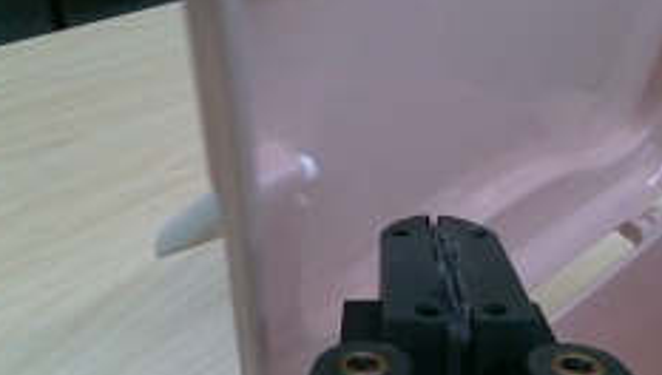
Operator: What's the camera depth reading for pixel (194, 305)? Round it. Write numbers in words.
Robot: thirty-four centimetres
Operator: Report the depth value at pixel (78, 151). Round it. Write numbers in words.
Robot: forty-one centimetres
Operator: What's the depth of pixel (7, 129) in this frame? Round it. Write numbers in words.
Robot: forty-two centimetres
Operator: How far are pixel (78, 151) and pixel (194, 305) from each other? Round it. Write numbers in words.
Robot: fourteen centimetres
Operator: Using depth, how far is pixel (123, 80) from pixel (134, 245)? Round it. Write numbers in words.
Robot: fifteen centimetres
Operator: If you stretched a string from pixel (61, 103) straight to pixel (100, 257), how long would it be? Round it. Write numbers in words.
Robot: fourteen centimetres
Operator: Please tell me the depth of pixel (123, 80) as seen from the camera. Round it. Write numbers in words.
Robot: forty-six centimetres
